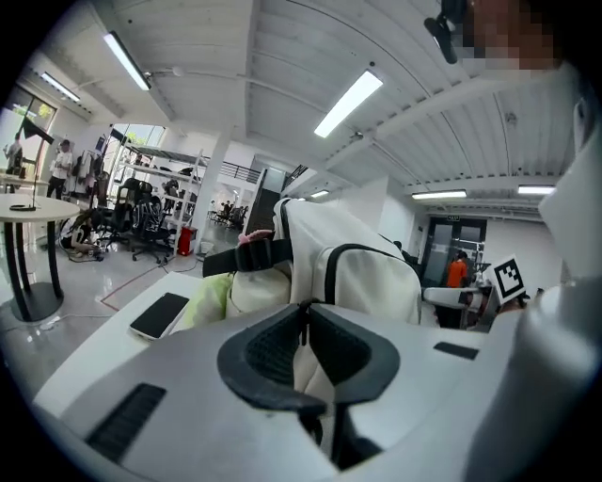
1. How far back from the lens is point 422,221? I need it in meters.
3.59 m.
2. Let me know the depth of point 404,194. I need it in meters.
3.14 m.
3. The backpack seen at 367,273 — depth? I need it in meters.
0.17 m.
